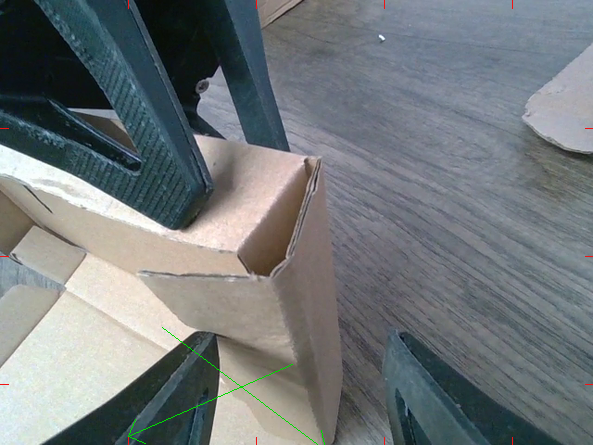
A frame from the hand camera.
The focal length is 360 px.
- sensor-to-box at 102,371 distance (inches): 8.4
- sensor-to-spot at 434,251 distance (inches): 7.8
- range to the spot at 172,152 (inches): 2.9
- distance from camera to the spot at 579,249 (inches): 6.7
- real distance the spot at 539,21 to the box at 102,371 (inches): 16.0
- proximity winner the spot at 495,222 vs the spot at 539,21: spot at 495,222
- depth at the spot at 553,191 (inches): 7.6
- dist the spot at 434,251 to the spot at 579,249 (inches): 2.6
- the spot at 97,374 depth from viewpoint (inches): 8.4
